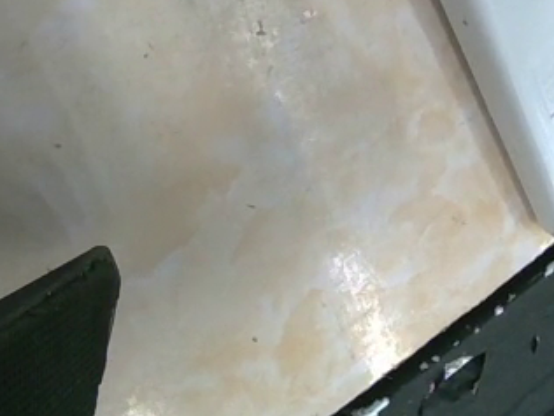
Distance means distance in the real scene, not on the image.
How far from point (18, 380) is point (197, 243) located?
0.07 meters

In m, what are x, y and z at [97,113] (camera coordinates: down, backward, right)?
(-0.019, -0.155, -0.036)

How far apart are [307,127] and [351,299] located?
5.1 cm

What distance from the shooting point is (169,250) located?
0.17m

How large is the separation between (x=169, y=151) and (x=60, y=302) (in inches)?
2.09

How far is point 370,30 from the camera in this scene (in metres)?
0.18

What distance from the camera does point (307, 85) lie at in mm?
175

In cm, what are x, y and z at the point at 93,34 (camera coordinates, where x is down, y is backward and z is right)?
(-3.4, -15.0, -3.5)

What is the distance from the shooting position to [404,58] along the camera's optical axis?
7.32 inches

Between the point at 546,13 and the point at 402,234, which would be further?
the point at 402,234

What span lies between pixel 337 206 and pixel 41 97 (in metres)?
0.08

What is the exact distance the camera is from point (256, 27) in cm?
16.5

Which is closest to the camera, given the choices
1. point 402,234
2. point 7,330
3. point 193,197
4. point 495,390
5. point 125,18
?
point 7,330

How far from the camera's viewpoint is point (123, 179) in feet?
0.53

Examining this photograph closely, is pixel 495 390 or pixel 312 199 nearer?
pixel 312 199

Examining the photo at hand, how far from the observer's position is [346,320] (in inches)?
8.06

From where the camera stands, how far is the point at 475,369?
23.6 centimetres

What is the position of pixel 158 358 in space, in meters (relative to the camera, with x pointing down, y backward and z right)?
(0.035, -0.181, -0.027)

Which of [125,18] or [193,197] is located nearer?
[125,18]

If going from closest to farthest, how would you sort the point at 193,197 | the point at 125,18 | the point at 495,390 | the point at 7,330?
the point at 7,330, the point at 125,18, the point at 193,197, the point at 495,390

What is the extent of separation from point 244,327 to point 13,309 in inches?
3.31

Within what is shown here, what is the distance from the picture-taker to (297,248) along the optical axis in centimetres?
19.0

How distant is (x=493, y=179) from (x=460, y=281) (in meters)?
0.03
